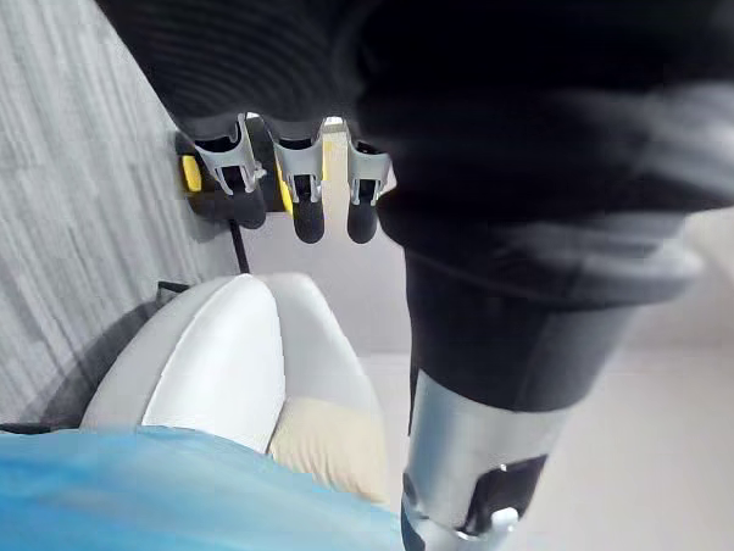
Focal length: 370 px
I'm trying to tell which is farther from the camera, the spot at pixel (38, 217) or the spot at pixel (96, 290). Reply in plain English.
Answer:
The spot at pixel (96, 290) lies farther out.
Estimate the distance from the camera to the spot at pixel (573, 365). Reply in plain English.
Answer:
2.5 inches from the camera.
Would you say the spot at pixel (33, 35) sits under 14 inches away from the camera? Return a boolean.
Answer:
False
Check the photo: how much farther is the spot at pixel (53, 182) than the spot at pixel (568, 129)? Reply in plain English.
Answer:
30.5 inches behind.
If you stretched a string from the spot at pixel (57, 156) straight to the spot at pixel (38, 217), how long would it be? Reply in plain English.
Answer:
Roughly 5.7 inches.
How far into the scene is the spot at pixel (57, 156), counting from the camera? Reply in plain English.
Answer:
Depth: 32.6 inches.
